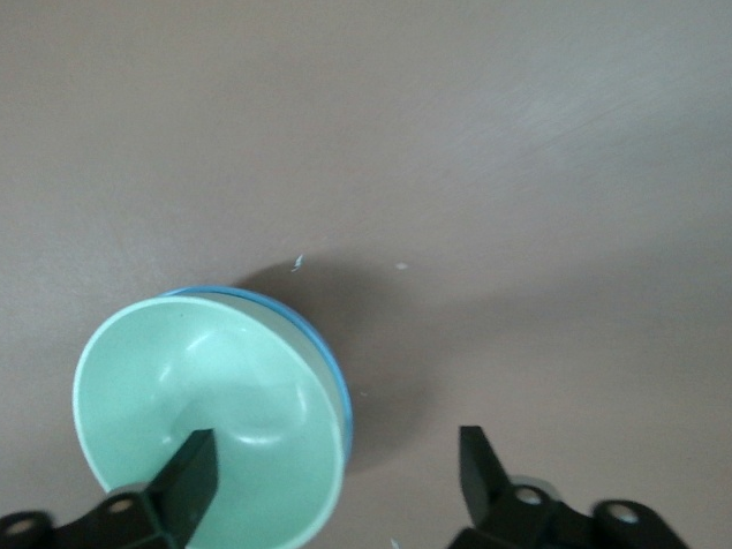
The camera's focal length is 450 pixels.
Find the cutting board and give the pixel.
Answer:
not in frame
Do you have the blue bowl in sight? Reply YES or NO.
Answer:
YES
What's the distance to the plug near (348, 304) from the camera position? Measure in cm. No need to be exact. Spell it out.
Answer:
no plug in this image
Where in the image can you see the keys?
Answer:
no keys in view
